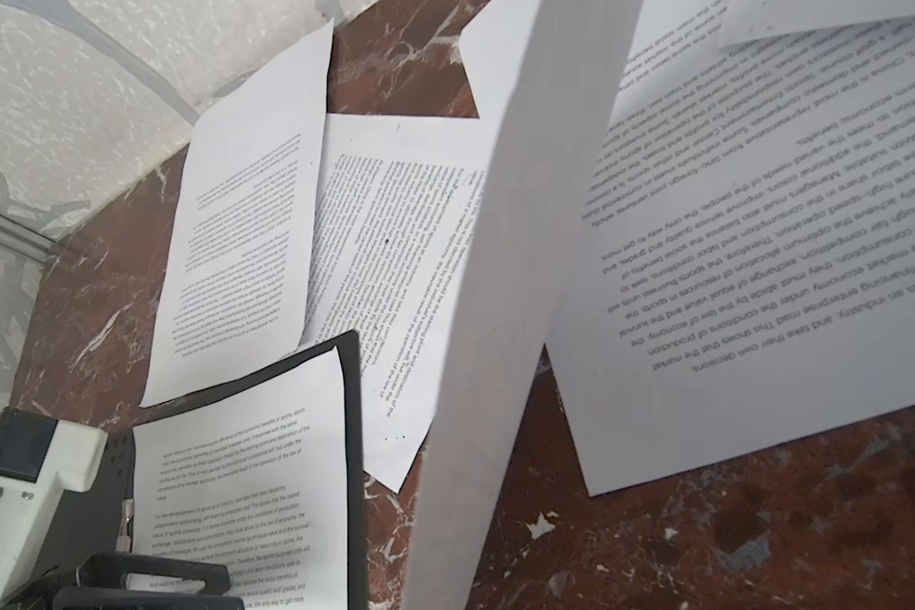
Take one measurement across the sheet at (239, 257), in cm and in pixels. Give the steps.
Actual size ≈ 29.7 cm
Endpoints: (219, 382), (272, 60)
Apparent size = sqrt((272 - 219)^2 + (382 - 60)^2) = 326 px
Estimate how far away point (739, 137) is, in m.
0.231
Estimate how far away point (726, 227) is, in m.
0.224
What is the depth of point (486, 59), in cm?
33.7
